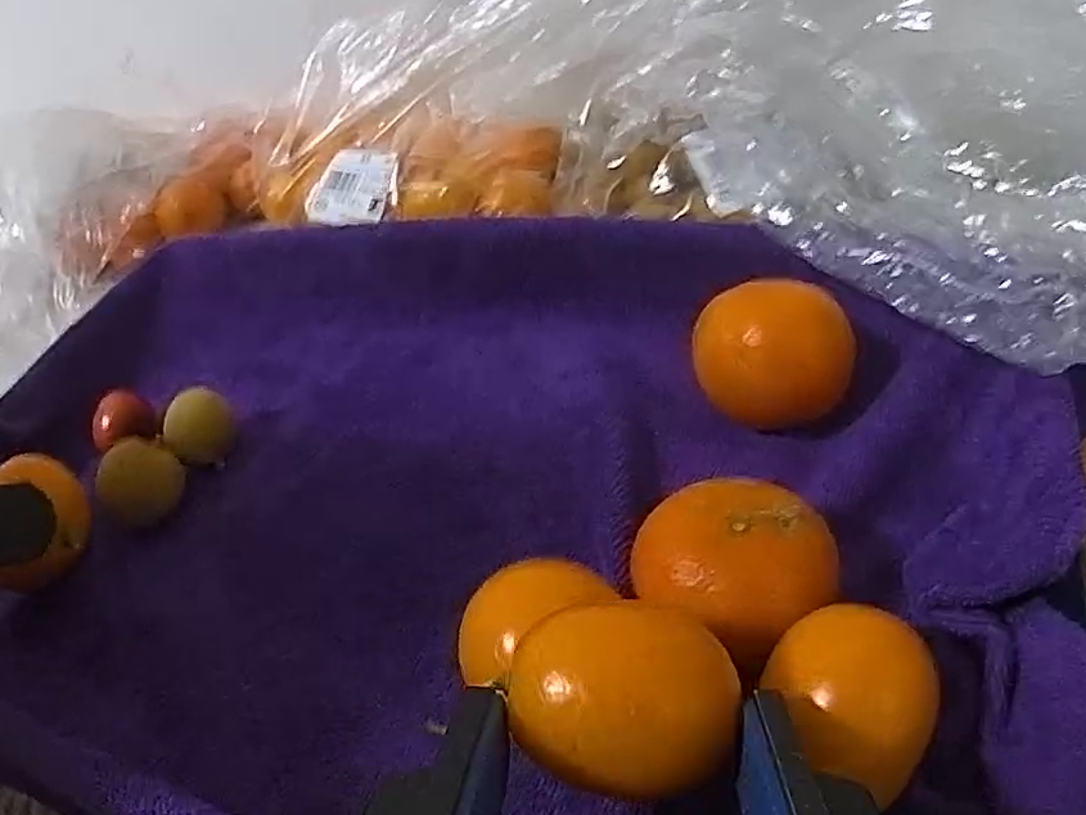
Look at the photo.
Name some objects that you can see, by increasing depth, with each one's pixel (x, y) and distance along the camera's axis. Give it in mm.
small green fruit: [139, 482], 201 mm
small green fruit: [198, 424], 218 mm
small red fruit: [121, 414], 227 mm

